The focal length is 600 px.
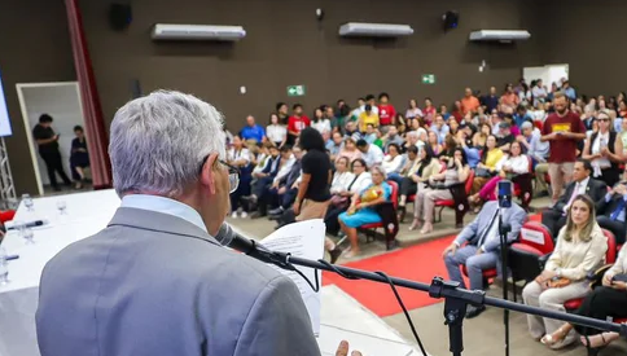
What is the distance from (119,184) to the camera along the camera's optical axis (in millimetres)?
1054

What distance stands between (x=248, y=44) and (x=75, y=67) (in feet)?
10.1

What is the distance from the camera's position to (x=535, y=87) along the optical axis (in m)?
14.3

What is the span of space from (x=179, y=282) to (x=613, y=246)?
153 inches

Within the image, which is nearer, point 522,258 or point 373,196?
point 522,258

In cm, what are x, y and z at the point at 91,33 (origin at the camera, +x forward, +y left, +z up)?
(1188, 368, 242)

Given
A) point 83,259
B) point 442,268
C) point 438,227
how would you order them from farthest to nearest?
point 438,227 > point 442,268 > point 83,259

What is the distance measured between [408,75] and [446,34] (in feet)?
4.84

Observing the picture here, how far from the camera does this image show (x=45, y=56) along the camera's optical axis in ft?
38.0

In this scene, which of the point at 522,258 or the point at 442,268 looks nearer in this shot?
the point at 522,258

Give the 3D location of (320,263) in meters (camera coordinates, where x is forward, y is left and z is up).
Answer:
(1.40, -0.02, -0.20)

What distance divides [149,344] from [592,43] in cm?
1539

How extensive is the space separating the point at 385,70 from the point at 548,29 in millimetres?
5022

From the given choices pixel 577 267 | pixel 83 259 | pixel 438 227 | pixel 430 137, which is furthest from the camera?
pixel 430 137

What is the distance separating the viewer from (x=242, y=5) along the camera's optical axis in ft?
41.9

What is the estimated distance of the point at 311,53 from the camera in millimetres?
13328

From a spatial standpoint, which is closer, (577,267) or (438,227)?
(577,267)

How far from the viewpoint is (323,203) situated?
5.78 meters

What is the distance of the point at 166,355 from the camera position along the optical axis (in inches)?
35.4

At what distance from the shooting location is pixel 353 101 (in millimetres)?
13808

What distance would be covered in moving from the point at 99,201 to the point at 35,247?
67.0 inches

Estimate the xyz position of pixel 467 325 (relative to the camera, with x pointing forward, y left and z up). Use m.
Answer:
(4.34, -1.17, -1.13)

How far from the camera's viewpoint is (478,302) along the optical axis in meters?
1.13
